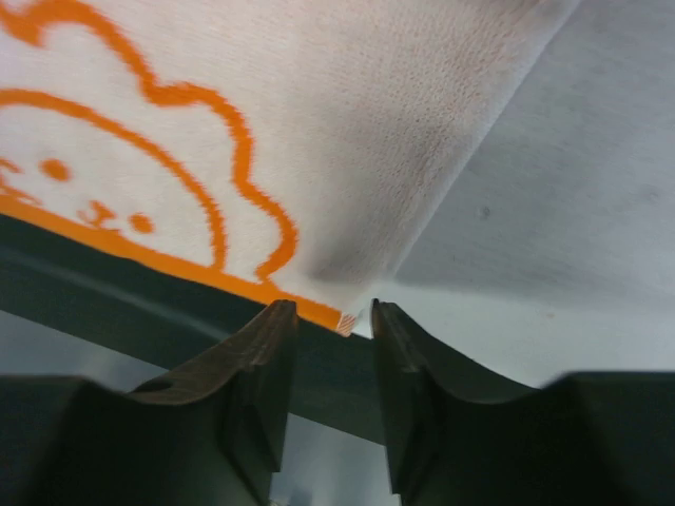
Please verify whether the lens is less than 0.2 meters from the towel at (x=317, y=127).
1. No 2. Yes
2
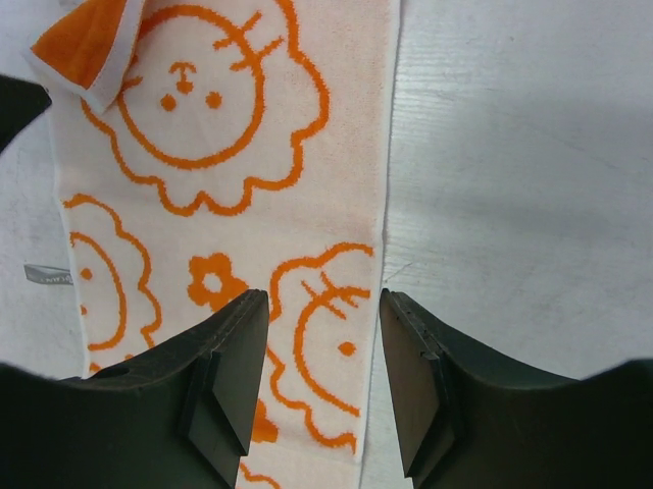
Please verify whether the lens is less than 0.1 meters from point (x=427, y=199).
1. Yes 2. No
2
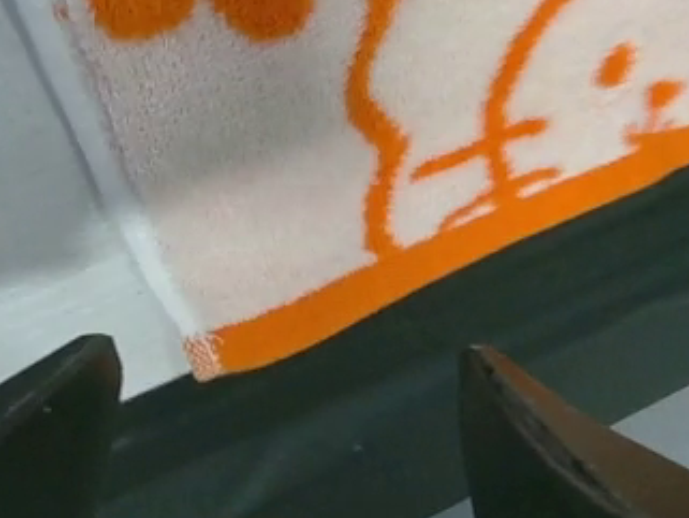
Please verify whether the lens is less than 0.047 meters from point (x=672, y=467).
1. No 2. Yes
1
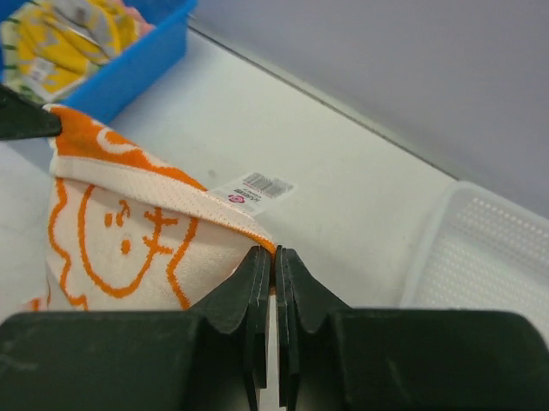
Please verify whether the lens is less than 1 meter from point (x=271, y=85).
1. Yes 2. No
1
